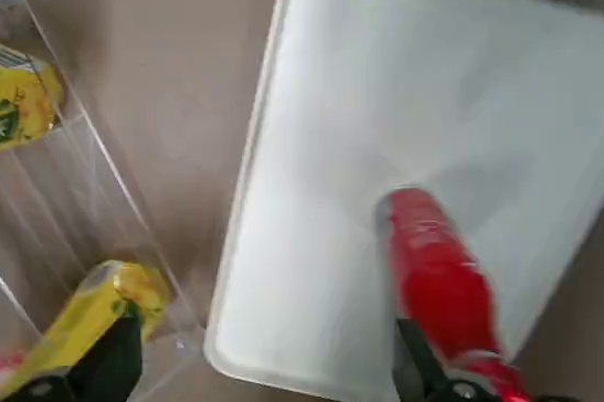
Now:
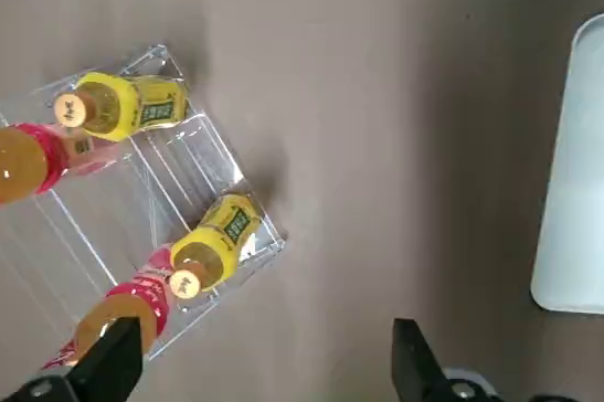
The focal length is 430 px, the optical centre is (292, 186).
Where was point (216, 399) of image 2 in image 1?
out of view
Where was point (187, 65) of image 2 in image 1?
[62, 33]
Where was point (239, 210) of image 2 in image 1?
[127, 305]
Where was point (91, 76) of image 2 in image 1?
out of view
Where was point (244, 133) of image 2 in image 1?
[156, 165]
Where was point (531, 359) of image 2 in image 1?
out of view
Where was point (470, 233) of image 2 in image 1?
hidden
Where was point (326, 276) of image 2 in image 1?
[258, 379]
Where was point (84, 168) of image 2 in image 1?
out of view
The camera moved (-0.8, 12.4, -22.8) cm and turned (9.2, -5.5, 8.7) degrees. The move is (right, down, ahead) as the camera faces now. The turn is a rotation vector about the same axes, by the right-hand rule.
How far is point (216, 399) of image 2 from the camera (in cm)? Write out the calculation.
Same point in image 1: out of view, so can't triangulate
Depth by eye ≈ 67.4 cm
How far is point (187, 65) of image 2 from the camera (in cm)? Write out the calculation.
Same point in image 1: (62, 33)
Lens distortion: small
With the camera's turn undone = (62, 33) rotated by (-9.2, 5.5, -8.7) degrees = (106, 142)
Disparity in x = 106 - 187 = -81 px
Pixels from centre = 106 - 292 = -186 px
Depth = (focal length · move right - pixels from centre · move ahead) / disparity = (430 · (-0.8) - (-186) · (-22.8)) / (-81) = (-344 - 4240.8) / (-81) = -4584.8 / (-81) = 56.6 cm
